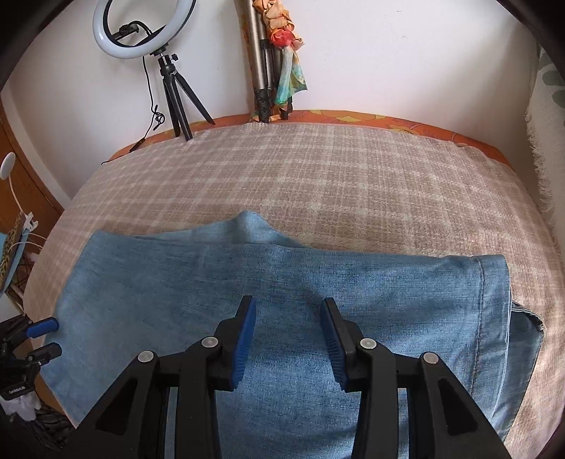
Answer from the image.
**Question:** Between the coloured scarf located at (285, 76) and point (447, 143), how far is it? A rough figure will do.
**Answer:** ~30 centimeters

**Question:** Say the depth of the black tripod located at (173, 88). A rough figure will do.
**Answer:** ~31 centimeters

**Question:** Not the pixel distance, the real one: how far is the black tripod located at (173, 88) from point (126, 306)? A rough figure will do.
**Answer:** ~40 centimeters

**Question:** Which lies at a shorter distance from the camera: point (126, 306) or the coloured scarf located at (285, 76)?
**Answer:** point (126, 306)

**Question:** Who's closer to the camera, point (447, 143) or point (182, 117)?
**Answer:** point (447, 143)

**Question:** Tell me the distance from the camera to point (129, 191). A rough figure will do.
**Answer:** ~32 centimeters

**Question:** the depth at point (229, 356)? A rough figure will do.
**Answer:** ~7 centimeters

**Question:** Depth check: which is nearer the camera, point (361, 120) or point (385, 171)?
**Answer:** point (385, 171)

